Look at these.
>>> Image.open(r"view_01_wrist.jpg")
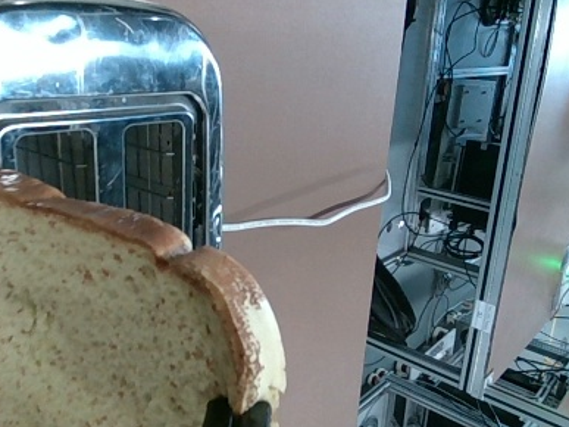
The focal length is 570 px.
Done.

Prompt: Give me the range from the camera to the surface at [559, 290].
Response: The surface at [559, 290] sits about 72.9 inches away.

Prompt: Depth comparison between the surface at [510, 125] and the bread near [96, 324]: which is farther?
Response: The surface at [510, 125], it's more distant.

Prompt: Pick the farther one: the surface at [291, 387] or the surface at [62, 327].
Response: I think the surface at [291, 387].

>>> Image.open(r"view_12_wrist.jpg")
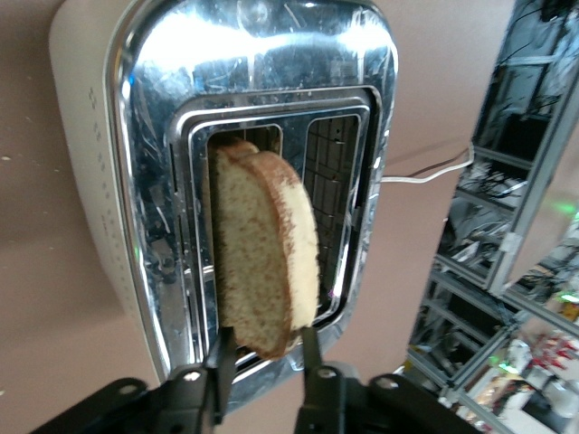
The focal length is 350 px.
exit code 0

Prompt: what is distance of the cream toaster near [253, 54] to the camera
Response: Maybe 5.1 inches.

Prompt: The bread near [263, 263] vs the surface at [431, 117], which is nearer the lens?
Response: Should be the bread near [263, 263].

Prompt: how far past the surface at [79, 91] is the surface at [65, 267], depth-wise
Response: Approximately 5.5 inches.

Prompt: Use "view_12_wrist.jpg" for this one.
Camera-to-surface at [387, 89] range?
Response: About 7.3 inches.

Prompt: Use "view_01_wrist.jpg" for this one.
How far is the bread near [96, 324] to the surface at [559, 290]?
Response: Best guess: 76.4 inches.

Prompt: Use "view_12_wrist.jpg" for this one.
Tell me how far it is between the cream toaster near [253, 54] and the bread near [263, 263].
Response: roughly 3.4 inches

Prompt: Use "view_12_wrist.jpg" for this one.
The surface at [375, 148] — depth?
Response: That's 7.9 inches.

